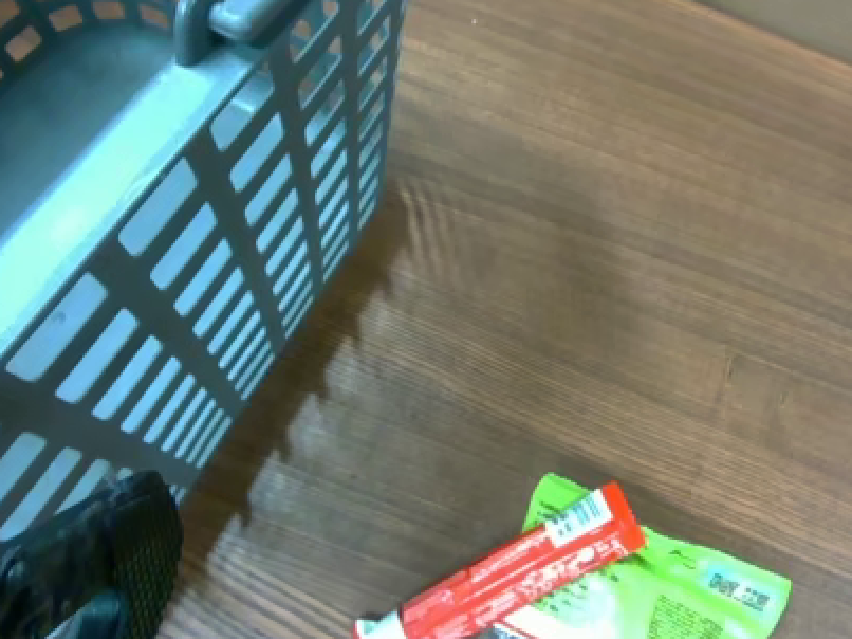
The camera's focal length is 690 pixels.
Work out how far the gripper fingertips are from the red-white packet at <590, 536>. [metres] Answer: 0.267 metres
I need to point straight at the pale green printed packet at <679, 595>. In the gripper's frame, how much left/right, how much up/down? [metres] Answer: 0.080 metres to the right; 0.231 metres down
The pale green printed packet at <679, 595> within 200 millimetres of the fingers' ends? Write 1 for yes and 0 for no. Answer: 0
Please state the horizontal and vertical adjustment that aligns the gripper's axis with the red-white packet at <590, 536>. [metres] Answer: 0.034 metres to the right; 0.199 metres down
